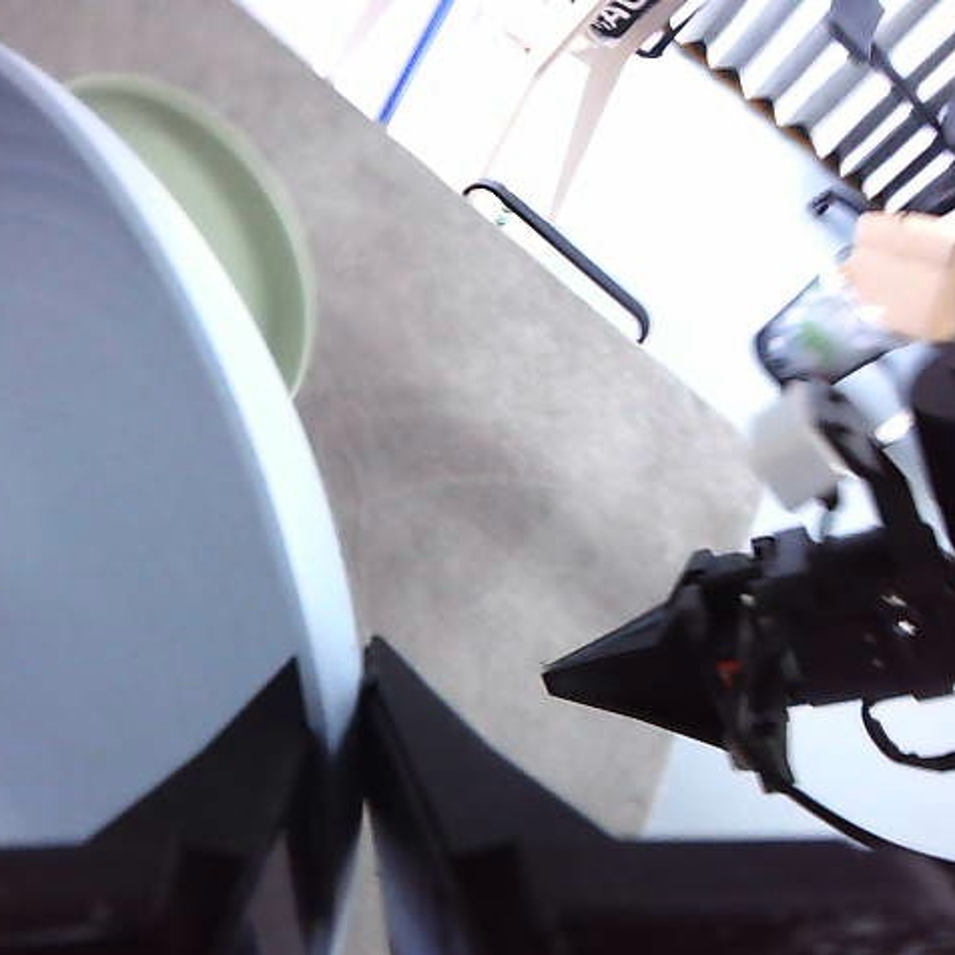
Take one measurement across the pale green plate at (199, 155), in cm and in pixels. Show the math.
Physical size ≈ 14.9 cm
Opposite edges: (133, 77), (312, 324)
Apparent size = √((312 − 133)² + (324 − 77)²) = 305 px
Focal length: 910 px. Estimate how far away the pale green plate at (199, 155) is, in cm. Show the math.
Depth = focal length × physical size / apparent size = 910 × 14.9 / 305 = 44.5 cm
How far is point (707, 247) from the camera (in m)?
2.537
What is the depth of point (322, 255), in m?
0.717
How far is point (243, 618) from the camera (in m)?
0.148
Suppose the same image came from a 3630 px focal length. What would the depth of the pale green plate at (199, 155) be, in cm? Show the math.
Depth = focal length × physical size / apparent size = 3630 × 14.9 / 305 = 177.3 cm
